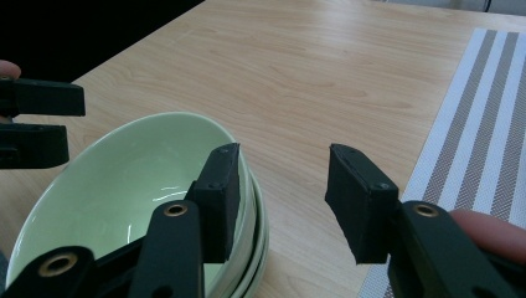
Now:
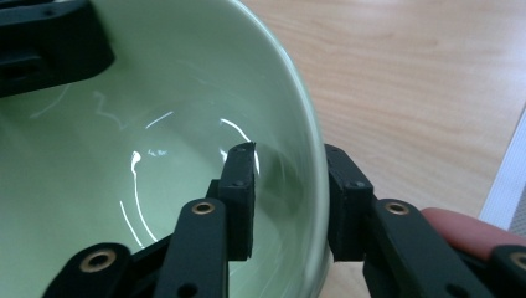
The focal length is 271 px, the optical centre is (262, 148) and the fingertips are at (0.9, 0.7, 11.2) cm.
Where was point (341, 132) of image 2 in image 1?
[288, 162]
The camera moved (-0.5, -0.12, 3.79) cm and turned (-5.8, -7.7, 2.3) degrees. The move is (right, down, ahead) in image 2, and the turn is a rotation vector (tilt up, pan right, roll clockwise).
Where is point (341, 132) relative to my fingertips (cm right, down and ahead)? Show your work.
Same point in image 1: (288, 162)
Lens distortion: small
Without the rotation = (288, 162) rotated by (5.8, 7.7, -2.3) degrees = (325, 133)
Parallax in x = 325 - 341 = -16 px
Pixels from centre = 325 - 262 = 63 px
Depth = (focal length * move right - pixels from centre * move ahead) / parallax = (271 * (-0.5) - 63 * 3.79) / (-16) = (-135.5 - 238.77) / (-16) = -374.27 / (-16) = 23.4 cm
Right of the camera = (x - centre x) * depth / focal length = (341 - 262) * 23.4 / 271 = 6.8 cm
Down from the camera = (y - centre y) * depth / focal length = (132 - 148) * 23.4 / 271 = -1.4 cm
Offset = (right, down, depth) - fingertips = (6.8, -1.4, 23.4) - (0.9, 0.7, 11.2) = (5.9, -2.1, 12.2) cm
Between the fingers? no
